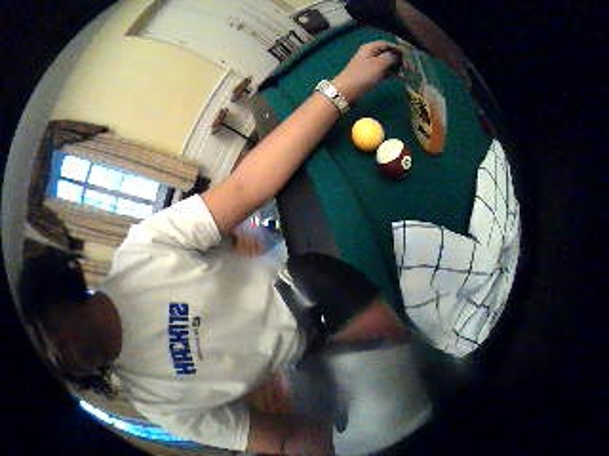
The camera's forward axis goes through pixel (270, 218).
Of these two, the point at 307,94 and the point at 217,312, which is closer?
the point at 217,312

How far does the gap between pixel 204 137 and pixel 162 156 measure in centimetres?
69.6

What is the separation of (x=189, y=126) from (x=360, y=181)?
2.44m

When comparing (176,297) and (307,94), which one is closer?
(176,297)

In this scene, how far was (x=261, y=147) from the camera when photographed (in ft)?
0.82

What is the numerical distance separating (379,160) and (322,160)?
4.21 inches

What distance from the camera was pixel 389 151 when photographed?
0.16m

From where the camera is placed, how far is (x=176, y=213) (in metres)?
0.27

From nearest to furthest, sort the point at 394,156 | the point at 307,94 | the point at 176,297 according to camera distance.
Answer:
the point at 394,156, the point at 176,297, the point at 307,94

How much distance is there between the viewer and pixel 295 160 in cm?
25.2

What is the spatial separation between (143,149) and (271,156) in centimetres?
229.3

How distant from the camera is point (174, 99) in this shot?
1.46 metres

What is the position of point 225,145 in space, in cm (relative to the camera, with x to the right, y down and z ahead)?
(-72.0, -118.6, 217.8)

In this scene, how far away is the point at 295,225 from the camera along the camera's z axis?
0.940 feet

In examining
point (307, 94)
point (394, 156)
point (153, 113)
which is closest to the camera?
point (394, 156)

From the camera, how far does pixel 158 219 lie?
0.27 metres

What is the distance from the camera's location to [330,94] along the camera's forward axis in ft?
0.58

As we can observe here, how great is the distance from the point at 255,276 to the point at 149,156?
7.222 ft

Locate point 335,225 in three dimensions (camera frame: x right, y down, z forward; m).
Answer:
(0.100, 0.011, 0.213)

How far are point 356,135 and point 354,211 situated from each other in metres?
0.13

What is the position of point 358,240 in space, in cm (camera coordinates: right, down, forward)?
(12.4, 3.1, 18.6)

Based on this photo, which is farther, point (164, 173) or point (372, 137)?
point (164, 173)

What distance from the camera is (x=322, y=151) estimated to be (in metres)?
0.26
